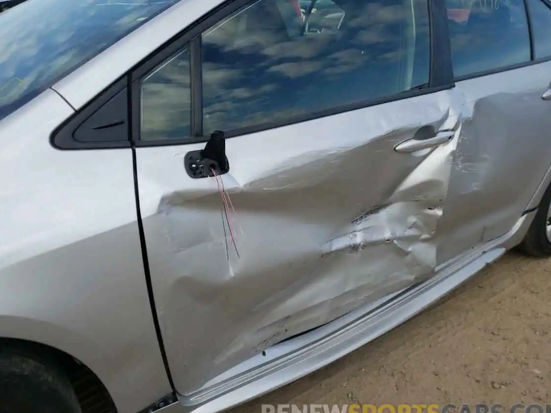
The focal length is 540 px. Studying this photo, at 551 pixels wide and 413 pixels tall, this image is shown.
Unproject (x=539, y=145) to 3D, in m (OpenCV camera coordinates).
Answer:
(1.26, -0.29, 2.61)

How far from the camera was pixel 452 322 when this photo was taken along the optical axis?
2.72m

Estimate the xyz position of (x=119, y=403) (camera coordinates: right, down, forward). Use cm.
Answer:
(-45, 57, 157)

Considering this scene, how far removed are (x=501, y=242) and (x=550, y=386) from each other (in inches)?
28.2

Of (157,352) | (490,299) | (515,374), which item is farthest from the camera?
(490,299)

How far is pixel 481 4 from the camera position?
2478 millimetres

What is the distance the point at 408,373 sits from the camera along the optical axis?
2.39 meters

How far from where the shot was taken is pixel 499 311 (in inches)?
111

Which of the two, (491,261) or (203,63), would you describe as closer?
(203,63)

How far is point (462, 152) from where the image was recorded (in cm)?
219

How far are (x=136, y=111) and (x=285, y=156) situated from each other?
1.53 ft

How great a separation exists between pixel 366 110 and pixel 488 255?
1.24 m

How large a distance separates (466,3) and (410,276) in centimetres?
123

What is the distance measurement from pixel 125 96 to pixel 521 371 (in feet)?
6.76

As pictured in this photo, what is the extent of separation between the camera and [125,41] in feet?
4.97

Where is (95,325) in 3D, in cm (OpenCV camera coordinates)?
(-47, 31, 140)

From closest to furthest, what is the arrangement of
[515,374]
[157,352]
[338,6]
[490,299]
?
[157,352]
[338,6]
[515,374]
[490,299]

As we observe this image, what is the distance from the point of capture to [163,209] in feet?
4.78

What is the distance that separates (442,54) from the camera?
2.19 metres

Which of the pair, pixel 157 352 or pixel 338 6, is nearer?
pixel 157 352

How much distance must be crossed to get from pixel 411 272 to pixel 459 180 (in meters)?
0.42

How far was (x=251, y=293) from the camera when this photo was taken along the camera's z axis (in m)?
1.72

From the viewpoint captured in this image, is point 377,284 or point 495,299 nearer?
point 377,284
